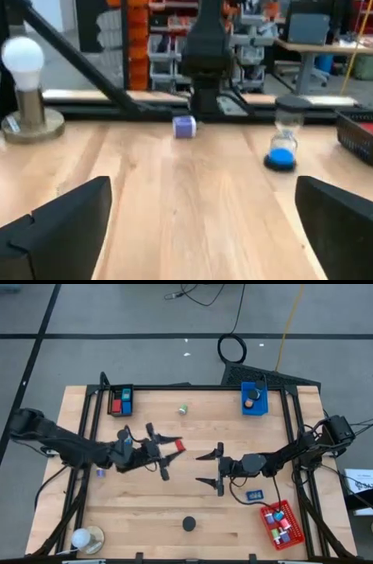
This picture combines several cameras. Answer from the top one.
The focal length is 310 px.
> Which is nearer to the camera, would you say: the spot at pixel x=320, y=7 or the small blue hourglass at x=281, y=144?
the small blue hourglass at x=281, y=144
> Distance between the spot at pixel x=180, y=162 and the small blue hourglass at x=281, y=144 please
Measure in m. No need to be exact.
around 0.15 meters
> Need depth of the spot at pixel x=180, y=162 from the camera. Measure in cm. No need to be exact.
around 44 centimeters
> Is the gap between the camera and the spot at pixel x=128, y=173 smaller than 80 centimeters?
yes
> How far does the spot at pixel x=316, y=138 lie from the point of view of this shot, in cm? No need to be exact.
around 54 centimeters
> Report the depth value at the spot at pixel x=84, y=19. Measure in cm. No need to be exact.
around 371 centimeters
